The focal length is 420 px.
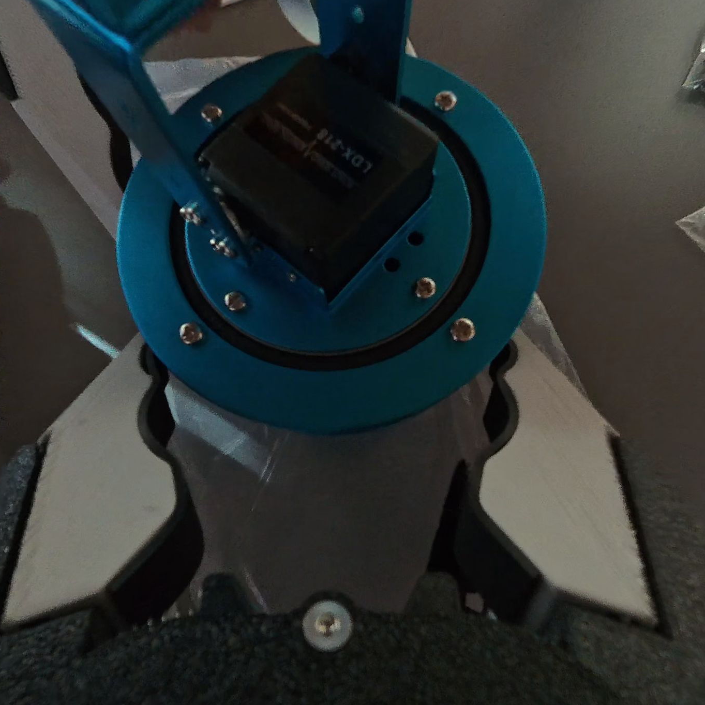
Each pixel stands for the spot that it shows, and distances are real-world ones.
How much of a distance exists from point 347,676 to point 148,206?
0.123 metres

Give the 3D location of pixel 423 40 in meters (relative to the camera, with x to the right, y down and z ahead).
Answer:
(0.038, -0.174, 0.237)

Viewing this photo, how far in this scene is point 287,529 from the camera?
0.542 feet

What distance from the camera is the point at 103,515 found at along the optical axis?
0.219ft

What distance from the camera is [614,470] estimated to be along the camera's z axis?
79 millimetres

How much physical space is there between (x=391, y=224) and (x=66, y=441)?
0.285 feet

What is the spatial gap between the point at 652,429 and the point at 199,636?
7.32 inches

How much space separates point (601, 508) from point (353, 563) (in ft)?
0.370

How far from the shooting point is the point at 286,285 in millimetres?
112

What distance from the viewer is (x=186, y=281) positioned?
0.115m

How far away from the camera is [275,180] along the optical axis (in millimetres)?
94

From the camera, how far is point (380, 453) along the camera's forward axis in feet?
0.566

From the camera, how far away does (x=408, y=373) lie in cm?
10.6

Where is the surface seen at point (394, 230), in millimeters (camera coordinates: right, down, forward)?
(10, -31, 108)

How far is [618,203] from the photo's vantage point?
0.668ft

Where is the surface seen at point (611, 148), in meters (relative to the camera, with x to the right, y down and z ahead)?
(0.125, -0.100, 0.212)
